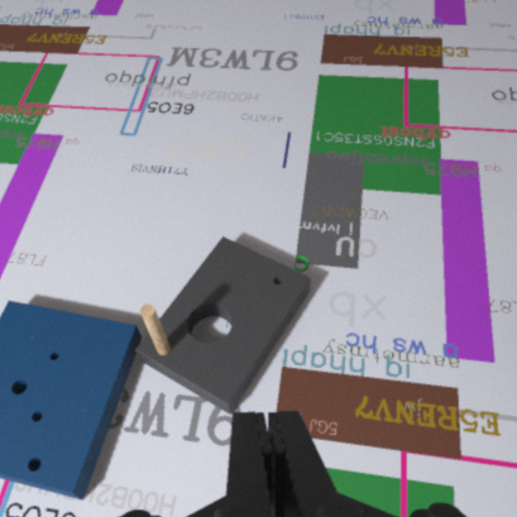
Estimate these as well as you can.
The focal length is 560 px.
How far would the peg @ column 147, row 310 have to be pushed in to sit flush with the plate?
Approx. 0.05 m

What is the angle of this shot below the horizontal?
Approx. 56 deg

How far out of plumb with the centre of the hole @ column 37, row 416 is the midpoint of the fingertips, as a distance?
Approx. 0.16 m

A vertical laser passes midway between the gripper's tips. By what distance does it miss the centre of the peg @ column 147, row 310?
Approx. 0.14 m

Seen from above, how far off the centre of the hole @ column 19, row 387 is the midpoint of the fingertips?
Approx. 0.18 m

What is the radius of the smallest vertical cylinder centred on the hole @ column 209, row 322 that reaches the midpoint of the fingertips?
Approx. 0.14 m

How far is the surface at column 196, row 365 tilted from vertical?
Approx. 90 deg

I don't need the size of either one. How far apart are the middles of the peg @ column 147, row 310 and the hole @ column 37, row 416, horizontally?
Approx. 0.09 m

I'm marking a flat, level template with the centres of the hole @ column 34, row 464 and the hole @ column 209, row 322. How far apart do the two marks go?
Approx. 0.13 m

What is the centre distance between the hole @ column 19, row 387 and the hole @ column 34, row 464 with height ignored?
Approx. 0.05 m

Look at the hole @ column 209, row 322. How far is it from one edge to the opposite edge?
Approx. 0.03 m

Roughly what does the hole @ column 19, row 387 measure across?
Approx. 0.01 m

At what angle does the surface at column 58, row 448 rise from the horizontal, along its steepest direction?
Approx. 0 deg

